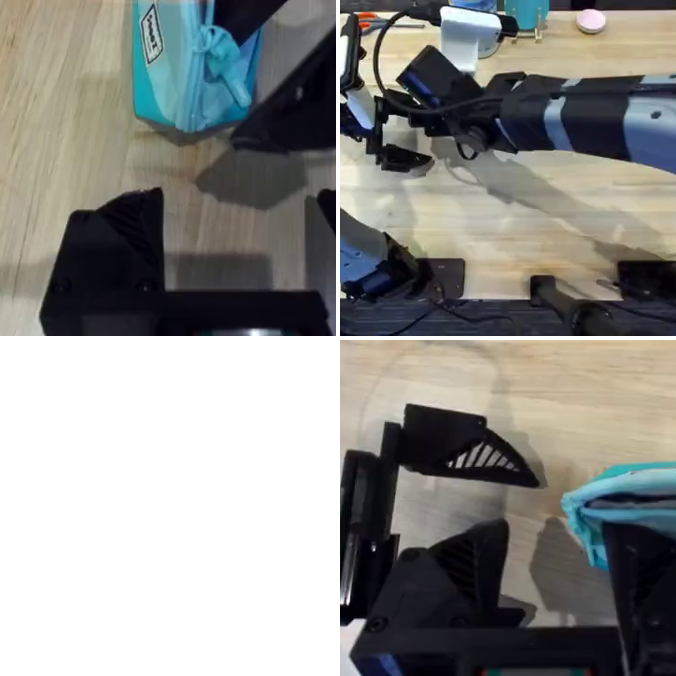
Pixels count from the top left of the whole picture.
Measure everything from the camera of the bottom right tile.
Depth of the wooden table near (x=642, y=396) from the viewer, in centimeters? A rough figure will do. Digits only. 24
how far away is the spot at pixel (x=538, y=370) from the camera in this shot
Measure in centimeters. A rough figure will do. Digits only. 29
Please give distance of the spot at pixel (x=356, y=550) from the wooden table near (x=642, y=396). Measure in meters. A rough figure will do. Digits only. 0.22
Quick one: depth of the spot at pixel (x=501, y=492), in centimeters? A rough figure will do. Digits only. 30
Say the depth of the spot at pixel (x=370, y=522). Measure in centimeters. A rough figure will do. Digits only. 21
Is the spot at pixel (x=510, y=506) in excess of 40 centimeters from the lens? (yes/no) no
